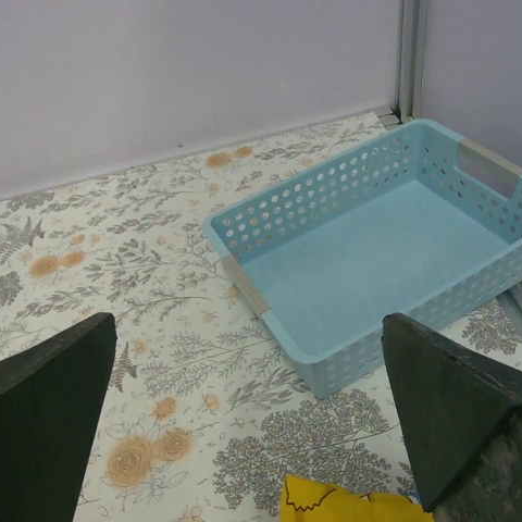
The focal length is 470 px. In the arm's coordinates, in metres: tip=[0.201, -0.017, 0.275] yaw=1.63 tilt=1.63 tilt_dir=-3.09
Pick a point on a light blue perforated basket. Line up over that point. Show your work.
Light blue perforated basket: at (368, 285)
Where the gripper would land: below the image
Gap right in the image: about 0.073 m
Gap up in the image: about 0.236 m
Image right, in the arm's axes = (cos(yaw), sin(yaw)) = (cos(1.63), sin(1.63)) = (-0.059, 0.998)
Image up, in the arm's axes = (-sin(yaw), cos(yaw)) = (-0.998, -0.059)
Move = gap right * image right + gap up * image up = 0.073 * (-0.059, 0.998) + 0.236 * (-0.998, -0.059) = (-0.240, 0.059) m
Target = tip + move = (0.201, -0.017) + (-0.240, 0.059) = (-0.039, 0.042) m
Length of the move = sqrt((-0.240)^2 + 0.059^2) = 0.247 m
Lined up to begin with (within 0.02 m)? 0.247 >= 0.02, so no
